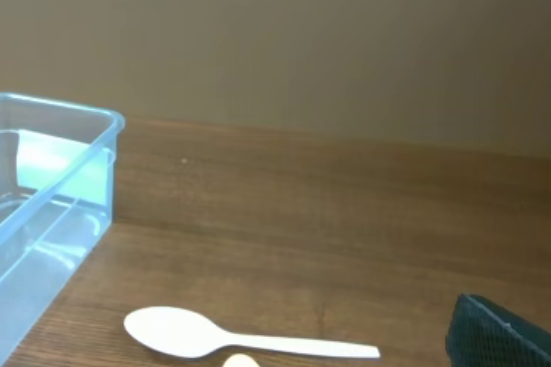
Sweeping the white spoon near (174, 331) closer to the translucent white handle near (314, 348): fingers go on which side of the white spoon near (174, 331), right or left, in the camera view?
(A) left (B) right
A
Is it wrong to say that the translucent white handle near (314, 348) sits right of the white spoon near (174, 331) from the camera's point of view?
(A) yes (B) no
B
